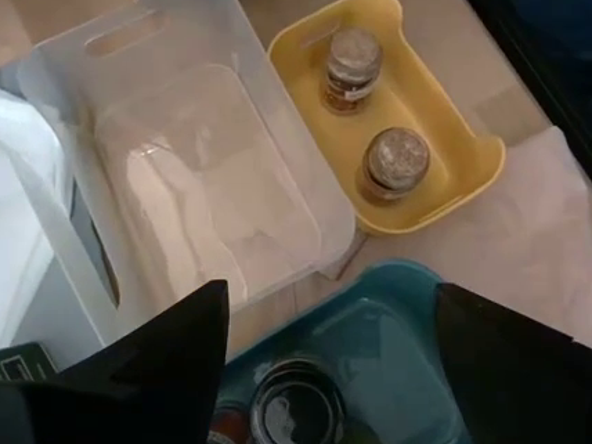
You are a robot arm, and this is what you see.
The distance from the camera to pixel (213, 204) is 32.6 centimetres.
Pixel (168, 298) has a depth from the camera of 31.1 centimetres.
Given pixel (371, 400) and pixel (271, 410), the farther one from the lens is pixel (371, 400).
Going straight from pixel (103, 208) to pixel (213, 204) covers 7.9 centimetres.
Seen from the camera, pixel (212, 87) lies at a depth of 34.4 centimetres.
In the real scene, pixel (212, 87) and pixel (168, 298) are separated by 16.2 centimetres, point to point.
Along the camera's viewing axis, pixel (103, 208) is 31.5 centimetres out.
